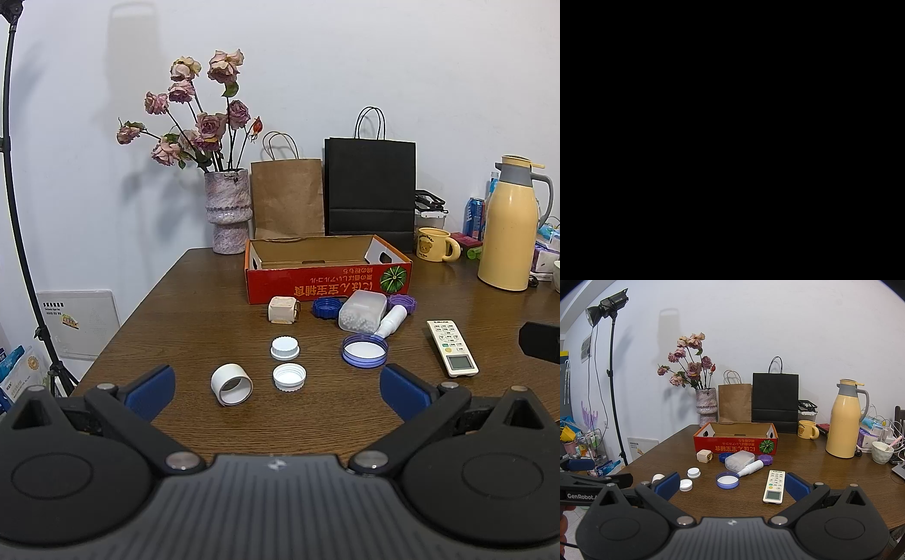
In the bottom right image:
i need the depth for the beige cube at (705, 456)
As far as I can tell, the beige cube at (705, 456) is 560 mm from the camera.
Need the closer of the open red cardboard box at (736, 446) and the large purple lid at (727, 479) to the camera.
Out of the open red cardboard box at (736, 446) and the large purple lid at (727, 479), closest to the camera is the large purple lid.
Say which is nearer to the lens: the white remote at (774, 486) or the small white bottle at (752, 468).
Of the white remote at (774, 486) and the small white bottle at (752, 468), the lower depth value goes to the white remote.
